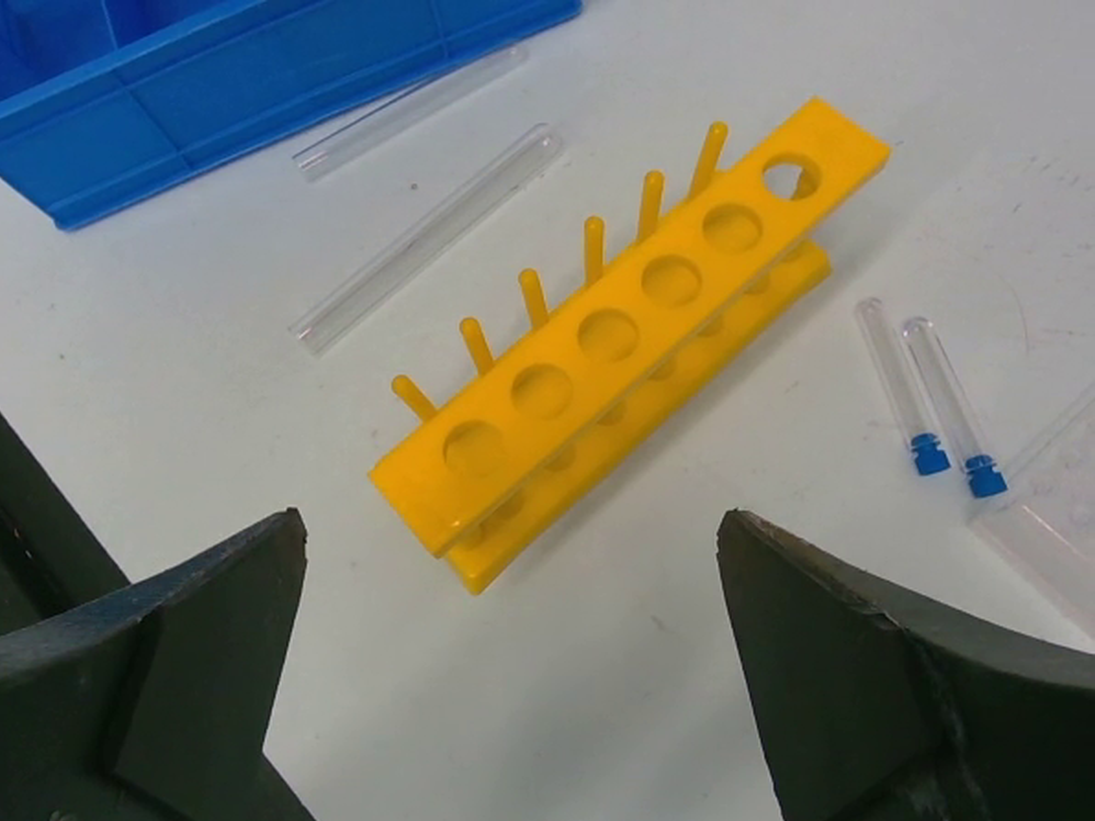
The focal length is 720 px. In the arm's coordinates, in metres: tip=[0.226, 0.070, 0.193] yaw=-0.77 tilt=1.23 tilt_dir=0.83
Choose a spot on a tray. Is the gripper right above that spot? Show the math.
Tray: at (197, 76)
Where the gripper would land: (551, 620)
Error right in the image ≈ -0.172 m
Error up in the image ≈ 0.268 m
Image right, in the arm's axes = (cos(yaw), sin(yaw)) = (cos(-0.77), sin(-0.77)) = (0.718, -0.696)
Image up, in the arm's axes = (-sin(yaw), cos(yaw)) = (0.696, 0.718)
Move = error right × image right + error up × image up = -0.172 × (0.718, -0.696) + 0.268 × (0.696, 0.718) = (0.063, 0.312) m
Goal = tip + move = (0.226, 0.070) + (0.063, 0.312) = (0.289, 0.382) m
Distance to move = √(0.063² + 0.312²) = 0.318 m
Lined up (within 0.02 m)? 0.318 ≥ 0.02, so no
